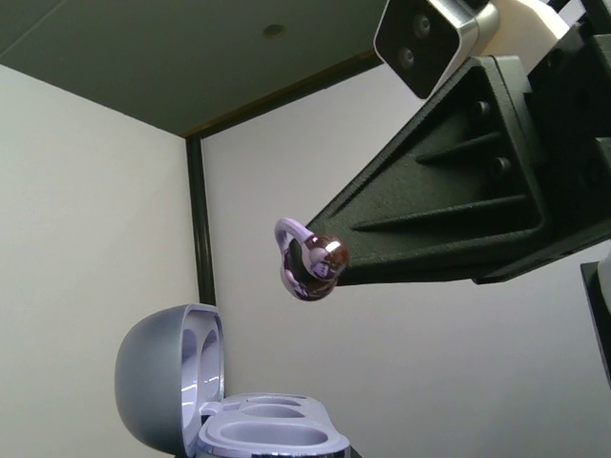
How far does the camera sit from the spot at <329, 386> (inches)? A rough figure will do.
about 34 in
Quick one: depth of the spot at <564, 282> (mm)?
about 688 mm
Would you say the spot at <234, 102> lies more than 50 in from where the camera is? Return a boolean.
true
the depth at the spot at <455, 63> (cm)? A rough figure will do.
about 18 cm
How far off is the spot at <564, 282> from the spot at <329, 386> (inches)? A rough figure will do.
about 18 in
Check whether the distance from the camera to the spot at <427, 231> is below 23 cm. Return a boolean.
true
